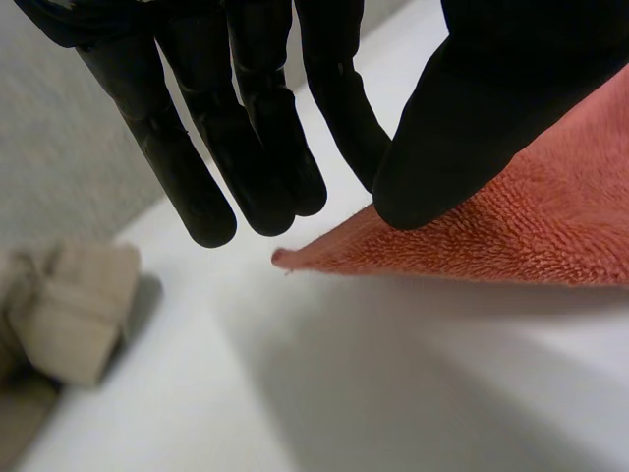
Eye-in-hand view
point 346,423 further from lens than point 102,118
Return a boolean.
false

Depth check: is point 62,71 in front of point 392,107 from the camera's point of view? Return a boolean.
false

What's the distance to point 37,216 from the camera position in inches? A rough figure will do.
21 in

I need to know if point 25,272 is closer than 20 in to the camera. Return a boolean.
true

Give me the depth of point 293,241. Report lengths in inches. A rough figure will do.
11 in

